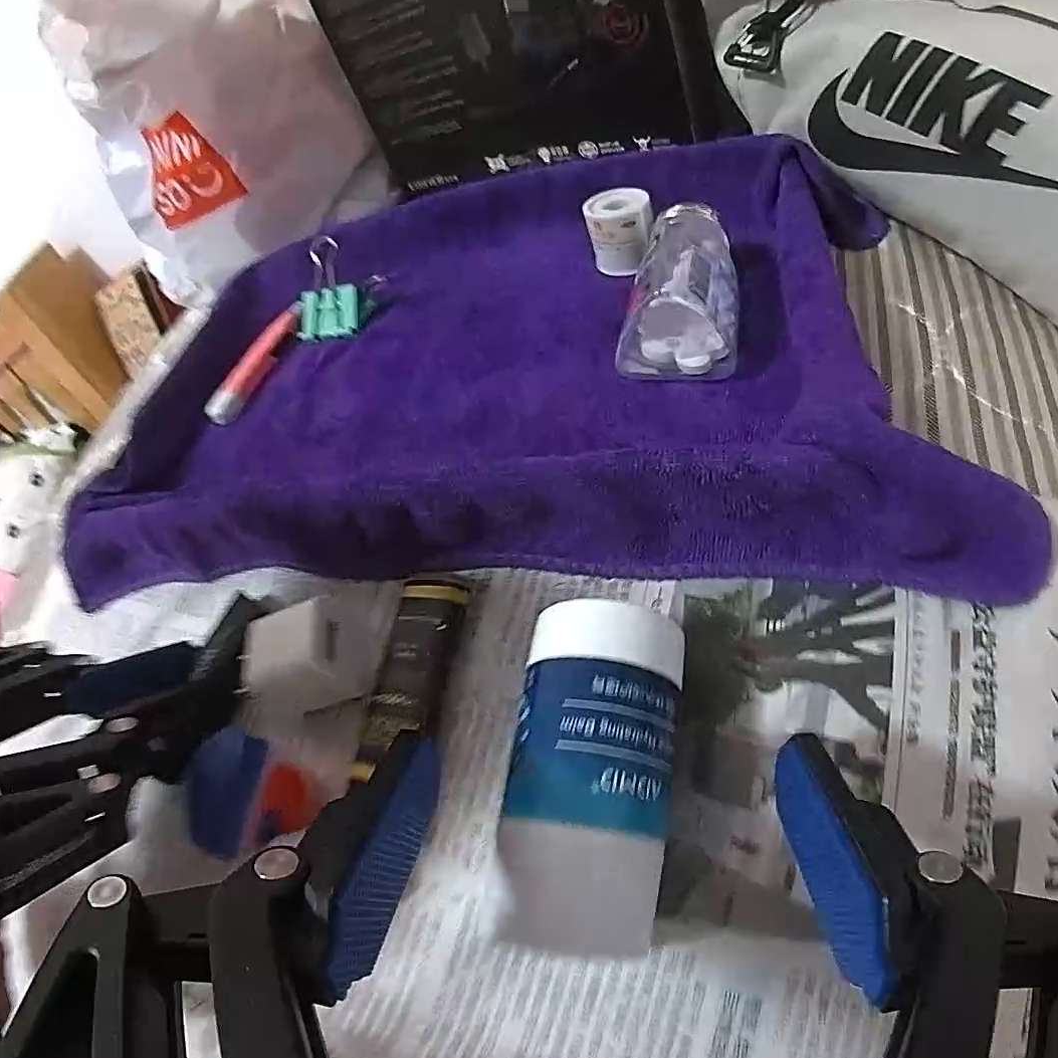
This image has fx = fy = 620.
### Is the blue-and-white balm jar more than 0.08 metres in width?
no

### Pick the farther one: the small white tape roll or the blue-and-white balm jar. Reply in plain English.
I think the small white tape roll.

